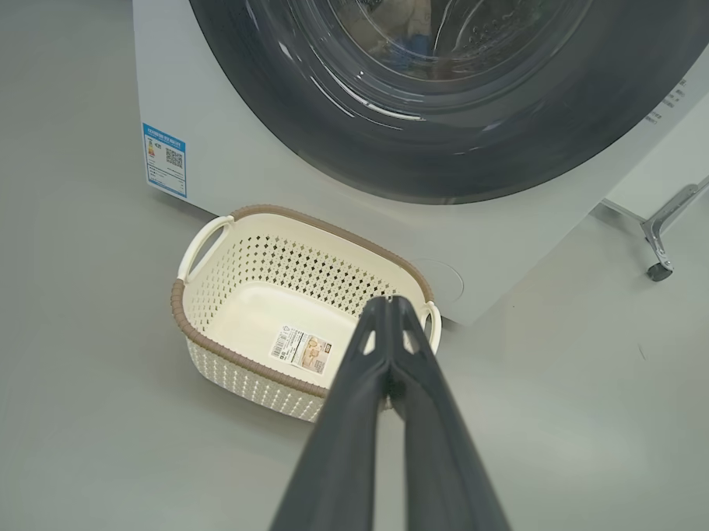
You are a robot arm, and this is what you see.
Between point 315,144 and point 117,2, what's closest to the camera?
Point 315,144.
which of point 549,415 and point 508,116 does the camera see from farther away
Point 549,415.
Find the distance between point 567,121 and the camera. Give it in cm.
34 cm.
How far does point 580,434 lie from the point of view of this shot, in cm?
61 cm.
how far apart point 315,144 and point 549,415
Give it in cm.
57 cm.
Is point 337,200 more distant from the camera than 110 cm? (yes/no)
No.
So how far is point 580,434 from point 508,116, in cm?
55 cm.
